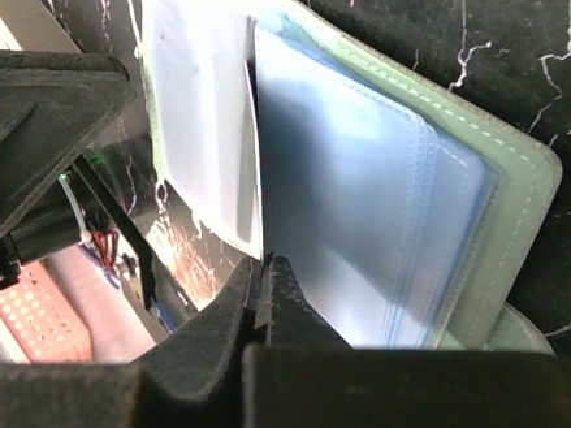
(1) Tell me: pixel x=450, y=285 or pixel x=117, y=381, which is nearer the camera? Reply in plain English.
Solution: Pixel x=117, y=381 is the nearer one.
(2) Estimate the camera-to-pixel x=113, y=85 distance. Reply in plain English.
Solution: That's 210 millimetres.
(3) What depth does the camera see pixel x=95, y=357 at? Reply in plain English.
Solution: 793 millimetres, roughly.
